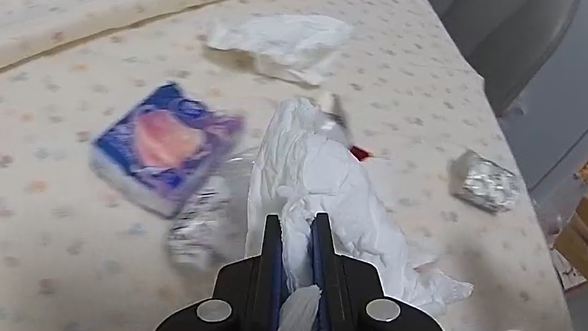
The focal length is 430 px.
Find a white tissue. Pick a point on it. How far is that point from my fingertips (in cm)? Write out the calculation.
Where the fingertips would meet: at (292, 231), depth ≈ 13.1 cm
White tissue: at (291, 46), depth ≈ 28.5 cm
Ahead = object depth − fingertip depth = 28.5 − 13.1 = 15.4 cm
Right of the fingertips ≈ -0.1 cm
Down from the fingertips ≈ -8.2 cm
Straight-line distance = √(ahead² + right² + down²) = √(15.4² + (-0.1)² + (-8.2)²) = 17.4 cm
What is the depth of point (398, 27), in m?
0.43
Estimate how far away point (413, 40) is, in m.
0.42
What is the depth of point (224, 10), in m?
0.34
